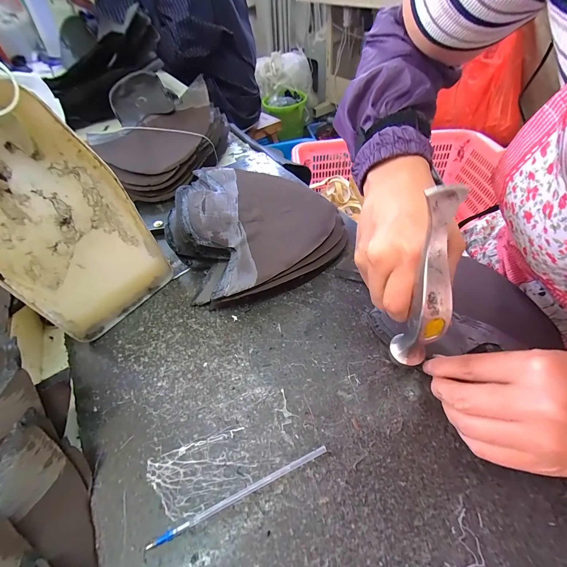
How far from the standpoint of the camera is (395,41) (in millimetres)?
265

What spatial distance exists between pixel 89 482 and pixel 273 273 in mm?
214

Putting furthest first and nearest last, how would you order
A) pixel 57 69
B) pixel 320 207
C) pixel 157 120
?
pixel 57 69 → pixel 157 120 → pixel 320 207

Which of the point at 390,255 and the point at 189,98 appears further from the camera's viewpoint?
the point at 189,98

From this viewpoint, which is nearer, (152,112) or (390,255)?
(390,255)

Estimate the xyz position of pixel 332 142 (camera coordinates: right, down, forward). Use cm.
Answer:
(13.6, -39.0, 78.5)

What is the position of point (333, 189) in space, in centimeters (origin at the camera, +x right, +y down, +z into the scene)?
(12.5, -23.5, 70.8)

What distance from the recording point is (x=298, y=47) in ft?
7.529

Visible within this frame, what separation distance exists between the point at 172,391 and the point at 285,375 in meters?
0.097

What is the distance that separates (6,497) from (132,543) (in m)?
0.089

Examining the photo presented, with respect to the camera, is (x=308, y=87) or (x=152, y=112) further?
(x=308, y=87)

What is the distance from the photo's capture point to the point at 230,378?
24.5 cm

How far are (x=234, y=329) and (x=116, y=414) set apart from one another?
0.384ft

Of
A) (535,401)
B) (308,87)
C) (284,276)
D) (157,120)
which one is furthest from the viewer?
(308,87)

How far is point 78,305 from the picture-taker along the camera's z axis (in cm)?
26.1

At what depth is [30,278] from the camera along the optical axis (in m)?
0.222

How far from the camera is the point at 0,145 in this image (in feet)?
0.591

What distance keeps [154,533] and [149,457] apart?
0.151 ft

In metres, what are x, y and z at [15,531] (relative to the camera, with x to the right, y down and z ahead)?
(-0.170, 0.157, 0.181)

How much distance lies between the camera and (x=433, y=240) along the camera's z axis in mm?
167

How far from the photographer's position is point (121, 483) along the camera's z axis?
203 millimetres

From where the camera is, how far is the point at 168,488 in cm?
19.9

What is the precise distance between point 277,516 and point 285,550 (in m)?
0.016
